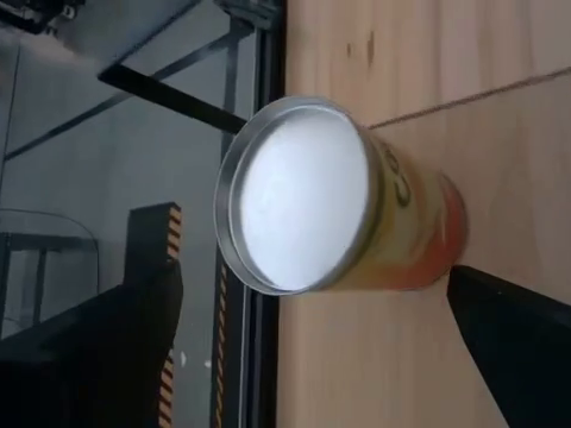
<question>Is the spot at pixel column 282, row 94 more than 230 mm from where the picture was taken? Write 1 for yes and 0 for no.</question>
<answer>1</answer>
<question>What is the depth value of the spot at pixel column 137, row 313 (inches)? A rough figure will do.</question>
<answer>around 3 in</answer>
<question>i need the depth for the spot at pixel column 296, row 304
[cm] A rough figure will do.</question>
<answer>around 25 cm</answer>
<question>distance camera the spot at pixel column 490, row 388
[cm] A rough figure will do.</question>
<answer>around 9 cm</answer>
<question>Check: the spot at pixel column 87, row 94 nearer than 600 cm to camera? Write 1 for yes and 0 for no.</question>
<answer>1</answer>
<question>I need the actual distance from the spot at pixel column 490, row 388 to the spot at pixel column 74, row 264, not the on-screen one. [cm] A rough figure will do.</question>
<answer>around 260 cm</answer>
